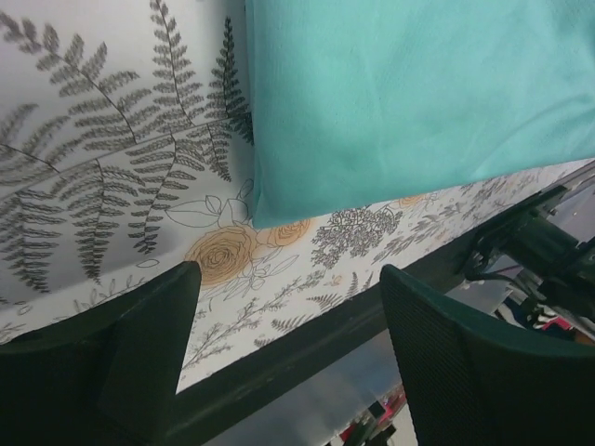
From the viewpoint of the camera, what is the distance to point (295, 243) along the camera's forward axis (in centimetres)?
20.9

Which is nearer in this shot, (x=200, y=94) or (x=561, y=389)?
(x=561, y=389)

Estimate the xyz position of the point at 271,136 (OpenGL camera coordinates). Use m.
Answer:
(-0.007, 0.031, -0.125)

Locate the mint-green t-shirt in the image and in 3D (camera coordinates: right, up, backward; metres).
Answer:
[418, 93], at (0.049, 0.051, -0.139)

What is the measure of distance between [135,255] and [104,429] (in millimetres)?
81

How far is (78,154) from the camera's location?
11.1 centimetres

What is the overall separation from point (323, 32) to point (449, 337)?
9.1cm

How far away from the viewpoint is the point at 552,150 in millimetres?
189

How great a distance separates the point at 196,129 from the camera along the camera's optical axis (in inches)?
5.05

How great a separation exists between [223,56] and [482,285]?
1.967 feet

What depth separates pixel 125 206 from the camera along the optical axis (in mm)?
132

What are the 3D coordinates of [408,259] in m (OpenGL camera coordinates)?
(0.107, -0.030, -0.329)

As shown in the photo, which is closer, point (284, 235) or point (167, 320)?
point (167, 320)

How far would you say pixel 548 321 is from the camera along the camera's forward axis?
40.68 inches

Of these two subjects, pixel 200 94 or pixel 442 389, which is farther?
pixel 200 94

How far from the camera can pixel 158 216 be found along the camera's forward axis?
0.469ft

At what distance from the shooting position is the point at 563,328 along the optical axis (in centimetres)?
122.9

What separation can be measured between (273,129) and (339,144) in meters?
0.026
